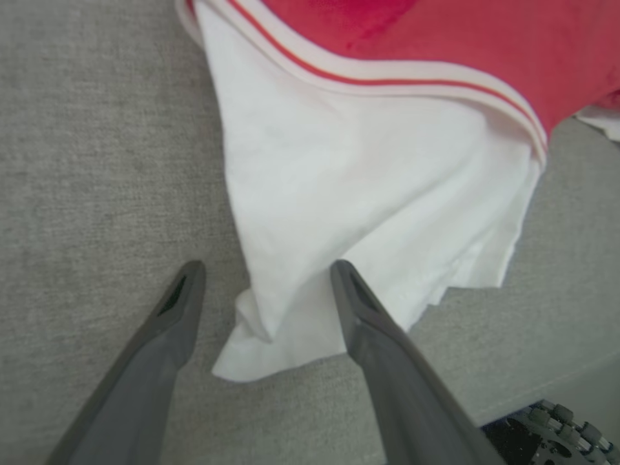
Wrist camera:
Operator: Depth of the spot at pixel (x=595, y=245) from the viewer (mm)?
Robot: The depth is 179 millimetres.
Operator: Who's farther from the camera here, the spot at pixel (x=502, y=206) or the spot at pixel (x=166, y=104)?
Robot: I'd go with the spot at pixel (x=502, y=206).
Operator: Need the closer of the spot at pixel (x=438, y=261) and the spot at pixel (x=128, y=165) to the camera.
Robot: Closer: the spot at pixel (x=128, y=165)
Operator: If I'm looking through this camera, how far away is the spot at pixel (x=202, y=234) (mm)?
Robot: Depth: 95 millimetres.
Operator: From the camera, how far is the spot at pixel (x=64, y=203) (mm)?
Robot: Around 80 millimetres.
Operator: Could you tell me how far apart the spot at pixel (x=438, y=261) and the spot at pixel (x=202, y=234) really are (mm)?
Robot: Just about 84 millimetres.
